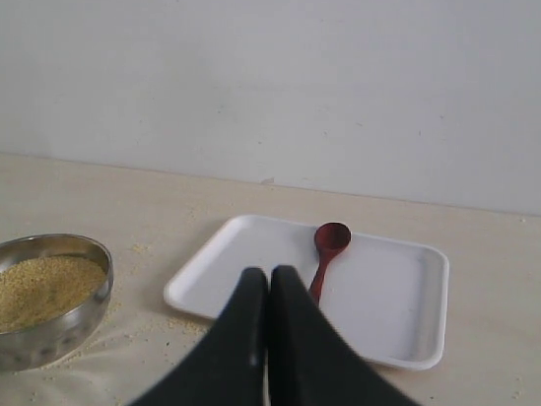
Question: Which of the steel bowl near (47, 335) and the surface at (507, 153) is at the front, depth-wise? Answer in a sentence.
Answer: Of the steel bowl near (47, 335) and the surface at (507, 153), the lower depth value goes to the steel bowl near (47, 335).

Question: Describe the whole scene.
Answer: A white tray holding a dark red spoon sits on a light-coloured surface in front of a plain pale wall. To the left is a shiny bowl filled with tan grains, some of which are scattered on the surface. A dark gripper reaches in from the bottom of the view.

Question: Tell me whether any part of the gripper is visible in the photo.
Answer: Yes, the dark gripper can be seen at the bottom of the photo.

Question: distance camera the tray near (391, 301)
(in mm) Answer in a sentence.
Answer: Along the camera's viewing axis, the tray near (391, 301) is 490mm out.

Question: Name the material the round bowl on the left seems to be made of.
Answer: Shiny metal, probably stainless steel

